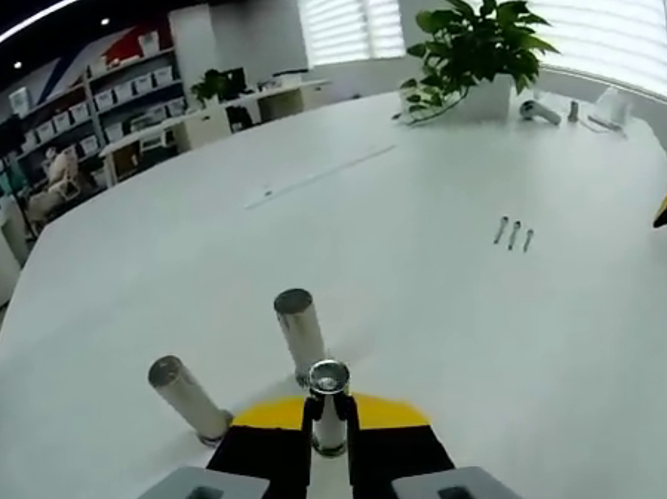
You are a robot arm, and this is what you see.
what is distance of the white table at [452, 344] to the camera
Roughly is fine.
Approximately 7 inches.
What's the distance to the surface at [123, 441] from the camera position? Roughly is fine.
Approximately 6 inches.
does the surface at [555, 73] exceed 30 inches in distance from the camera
Yep.
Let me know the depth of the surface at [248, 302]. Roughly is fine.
Approximately 10 inches.
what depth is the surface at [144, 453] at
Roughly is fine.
Approximately 5 inches.
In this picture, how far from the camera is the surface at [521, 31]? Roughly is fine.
Approximately 21 inches.
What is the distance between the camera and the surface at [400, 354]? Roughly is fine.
Approximately 7 inches.
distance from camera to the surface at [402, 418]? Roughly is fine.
Approximately 3 inches.
